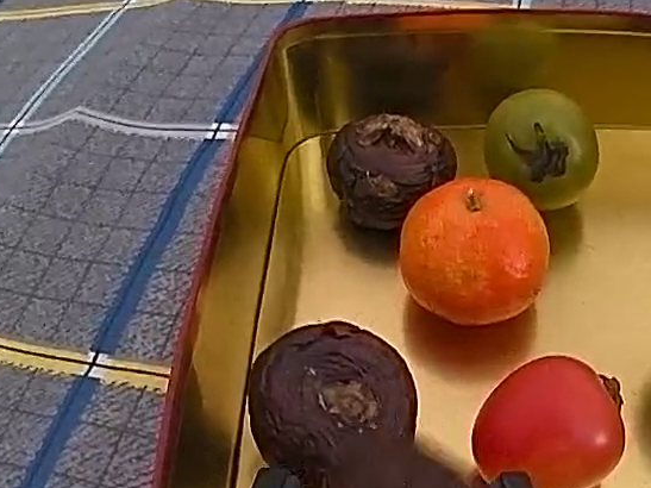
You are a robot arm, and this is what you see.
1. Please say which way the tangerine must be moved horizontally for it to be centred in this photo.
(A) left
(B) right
(A)
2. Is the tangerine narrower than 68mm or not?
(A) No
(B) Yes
(B)
